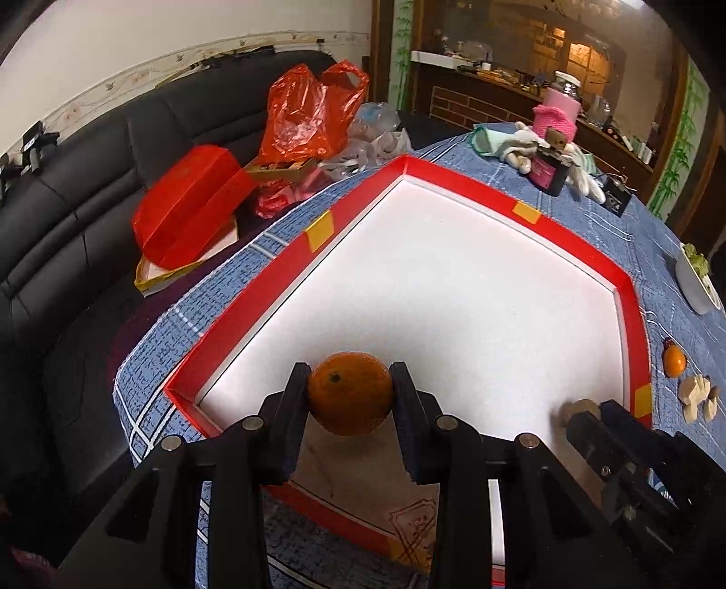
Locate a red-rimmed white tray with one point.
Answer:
[254, 299]

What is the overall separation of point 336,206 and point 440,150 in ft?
0.76

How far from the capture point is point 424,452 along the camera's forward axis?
0.224 ft

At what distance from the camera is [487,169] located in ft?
0.97

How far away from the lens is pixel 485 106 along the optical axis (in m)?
0.89

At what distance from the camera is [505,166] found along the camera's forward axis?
31.7cm

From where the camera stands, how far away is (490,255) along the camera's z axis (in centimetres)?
19.3

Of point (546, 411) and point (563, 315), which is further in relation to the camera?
point (563, 315)

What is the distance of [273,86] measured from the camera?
2.052 feet

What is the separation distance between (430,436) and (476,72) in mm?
1356

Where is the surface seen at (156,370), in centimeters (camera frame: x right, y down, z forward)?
(-10.8, 4.1, 12.5)

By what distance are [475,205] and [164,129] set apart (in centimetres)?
90.0

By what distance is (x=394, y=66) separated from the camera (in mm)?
1145

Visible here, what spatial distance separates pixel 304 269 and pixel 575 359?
19.0 centimetres

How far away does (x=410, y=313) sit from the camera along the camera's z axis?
0.515 feet

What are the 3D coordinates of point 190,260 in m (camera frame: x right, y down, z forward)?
(-0.396, -0.091, 0.616)

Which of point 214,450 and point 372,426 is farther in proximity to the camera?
point 372,426
